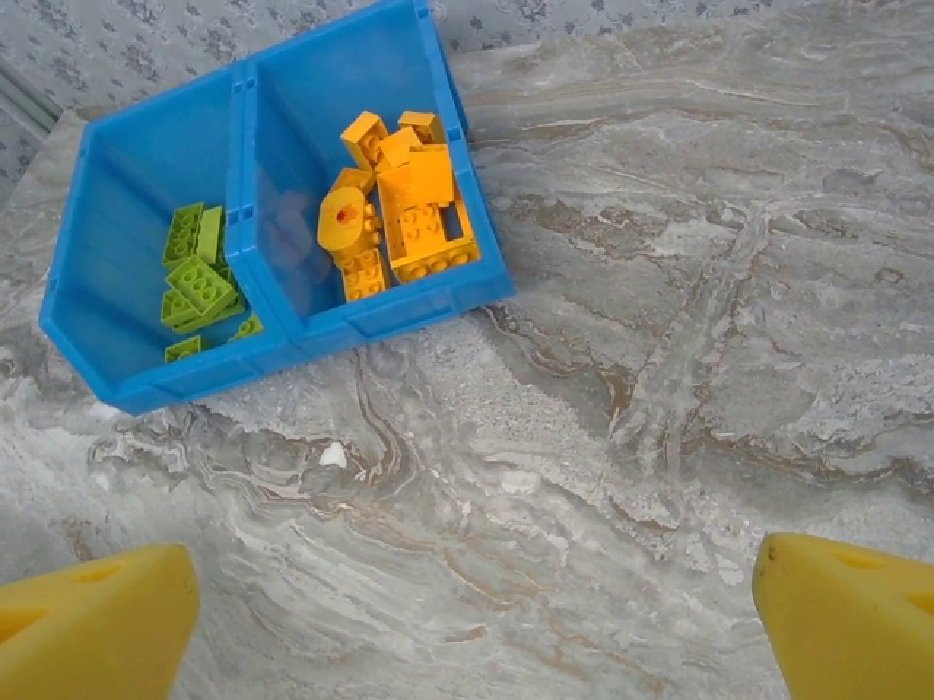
Would the green brick @ x=209, y=292 be too wide to fit between fingers spread 1 centimetre apart?
(1) Yes (2) No

1

Give the horizontal direction the green brick @ x=209, y=292 has to move in to be centred in the image.
(1) left (2) right

2

which direction does the small green lego @ x=212, y=219 have to move sideways to be centered in the pic?
(1) right (2) left

1

